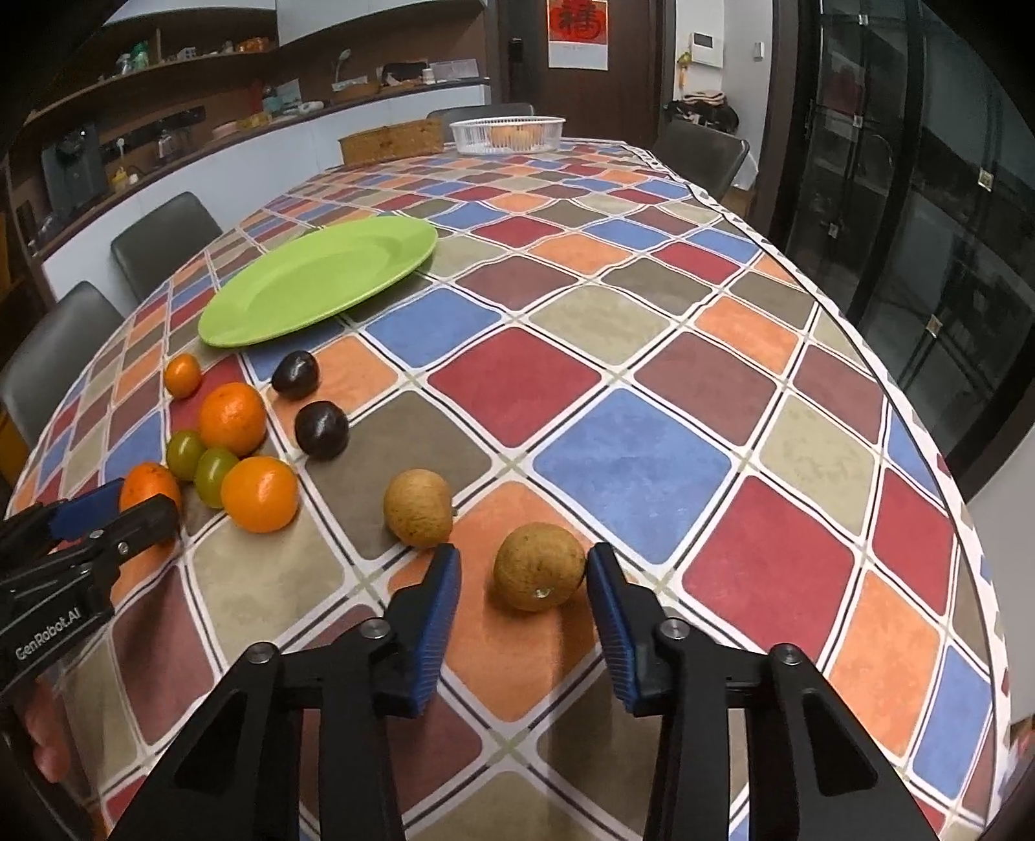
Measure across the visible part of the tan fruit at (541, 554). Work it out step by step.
Actual span ≈ 2.8 cm
Edge pixels: (530, 611), (548, 523)
Apparent span = sqrt((548 - 530)^2 + (611 - 523)^2) = 90 px
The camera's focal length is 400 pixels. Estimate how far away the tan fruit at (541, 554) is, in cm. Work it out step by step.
Depth = focal length * actual span / apparent span = 400 * 2.8 / 90 = 12.4 cm
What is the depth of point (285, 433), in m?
0.181
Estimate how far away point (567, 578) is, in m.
0.114
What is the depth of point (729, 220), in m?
0.389
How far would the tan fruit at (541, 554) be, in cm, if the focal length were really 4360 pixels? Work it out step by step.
Depth = focal length * actual span / apparent span = 4360 * 2.8 / 90 = 135.6 cm
